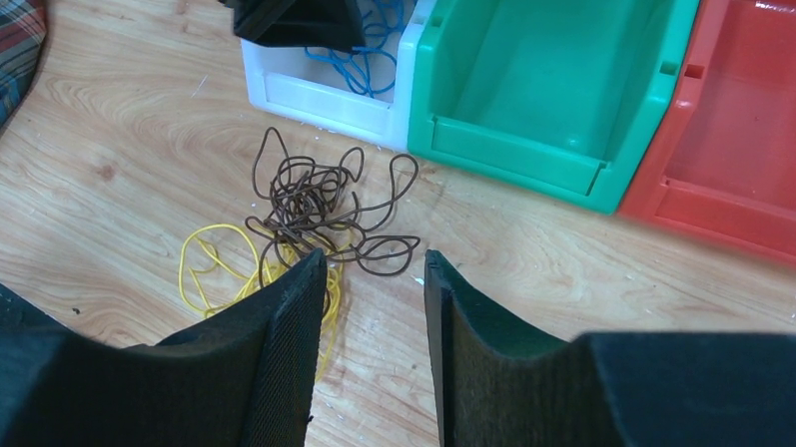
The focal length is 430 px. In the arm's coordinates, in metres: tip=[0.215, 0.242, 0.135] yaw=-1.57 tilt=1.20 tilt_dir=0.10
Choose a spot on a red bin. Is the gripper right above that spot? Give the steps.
Red bin: pixel (751, 118)
Spot straight below the gripper: (429, 299)
Error right in the image: about 0.192 m
Error up in the image: about 0.100 m
Image right, in the arm's axes = (cos(yaw), sin(yaw)) = (cos(-1.57), sin(-1.57)) = (0.001, -1.000)
Image up, in the arm's axes = (-sin(yaw), cos(yaw)) = (1.000, 0.001)
Move = error right * image right + error up * image up = 0.192 * (0.001, -1.000) + 0.100 * (1.000, 0.001) = (0.100, -0.192) m
Target = tip + move = (0.215, 0.242) + (0.100, -0.192) = (0.315, 0.050) m
Distance to move = sqrt(0.100^2 + (-0.192)^2) = 0.216 m
Lined up (within 0.02 m)? 0.216 >= 0.02, so no
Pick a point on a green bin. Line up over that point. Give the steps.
Green bin: pixel (551, 47)
Spot straight below the gripper: (429, 299)
Error right in the image: about 0.088 m
Error up in the image: about 0.165 m
Image right, in the arm's axes = (cos(yaw), sin(yaw)) = (cos(-1.57), sin(-1.57)) = (0.001, -1.000)
Image up, in the arm's axes = (-sin(yaw), cos(yaw)) = (1.000, 0.001)
Move = error right * image right + error up * image up = 0.088 * (0.001, -1.000) + 0.165 * (1.000, 0.001) = (0.165, -0.088) m
Target = tip + move = (0.215, 0.242) + (0.165, -0.088) = (0.380, 0.154) m
Distance to move = sqrt(0.165^2 + (-0.088)^2) = 0.187 m
Lined up before moving (within 0.02 m)? 0.187 >= 0.02, so no
